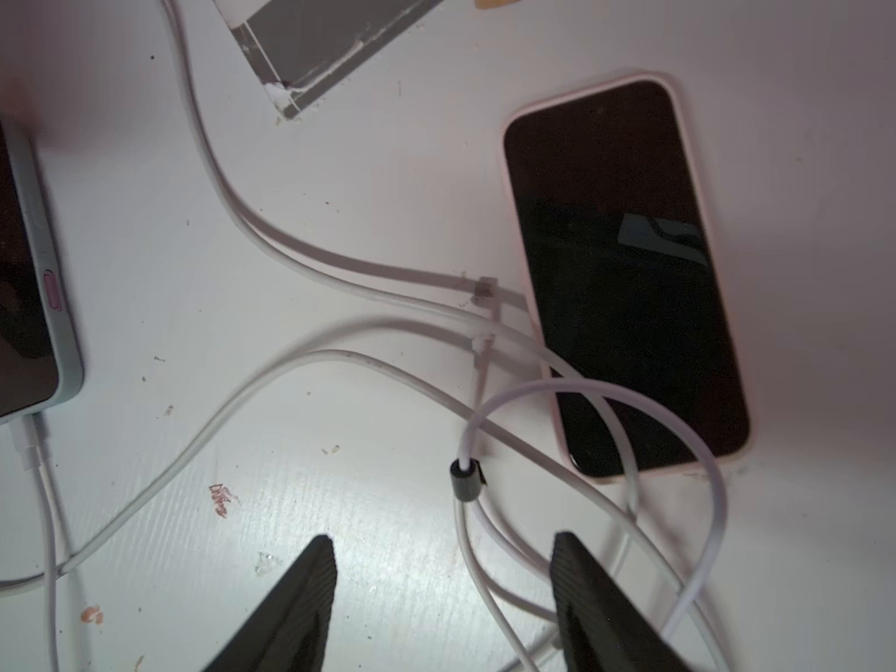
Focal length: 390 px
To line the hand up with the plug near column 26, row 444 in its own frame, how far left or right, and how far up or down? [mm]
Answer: left 212 millimetres / down 46 millimetres
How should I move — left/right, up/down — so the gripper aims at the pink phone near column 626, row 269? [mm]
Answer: right 77 millimetres / up 40 millimetres
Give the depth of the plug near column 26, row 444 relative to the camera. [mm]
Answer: 198 millimetres
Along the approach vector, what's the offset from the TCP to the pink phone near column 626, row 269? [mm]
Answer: 93 millimetres
